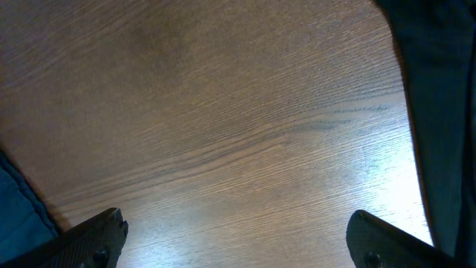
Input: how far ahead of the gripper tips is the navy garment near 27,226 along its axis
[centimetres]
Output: 17.1 centimetres
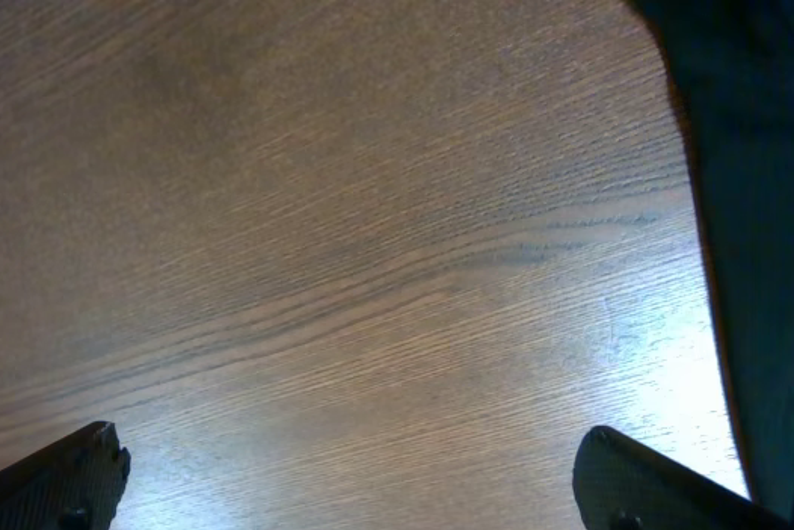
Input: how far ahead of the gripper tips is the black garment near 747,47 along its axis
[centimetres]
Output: 14.5 centimetres
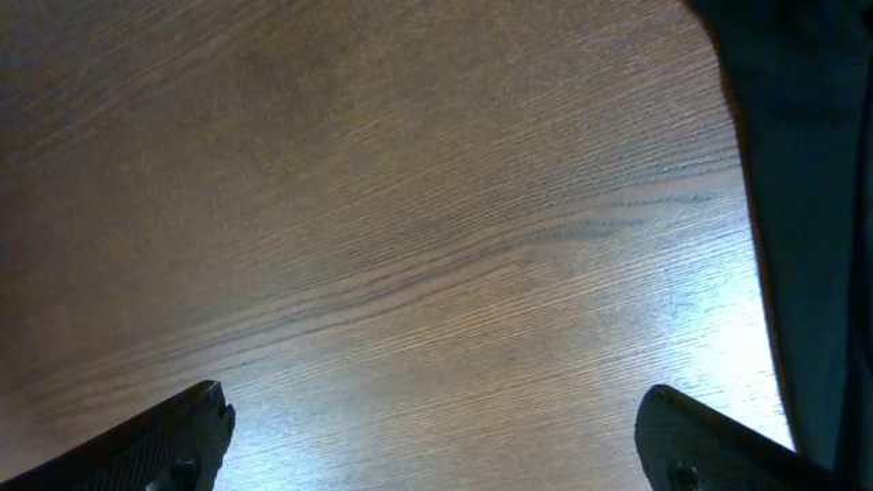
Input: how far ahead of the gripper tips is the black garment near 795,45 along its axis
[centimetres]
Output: 14.5 centimetres
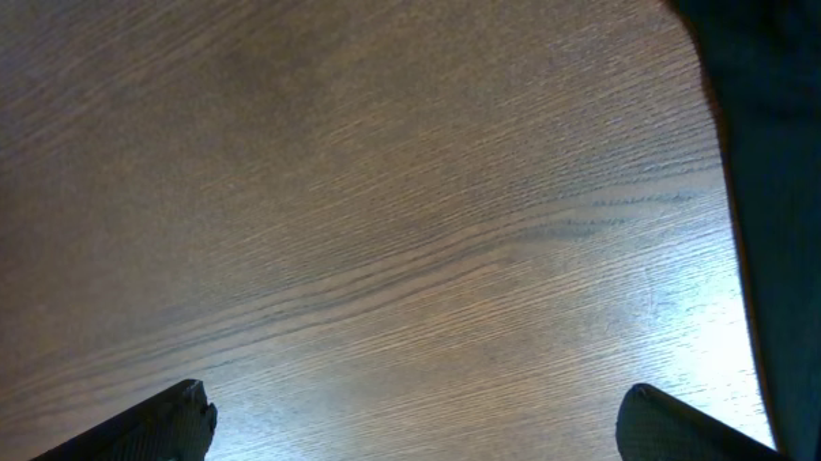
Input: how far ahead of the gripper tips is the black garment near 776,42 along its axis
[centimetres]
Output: 14.5 centimetres
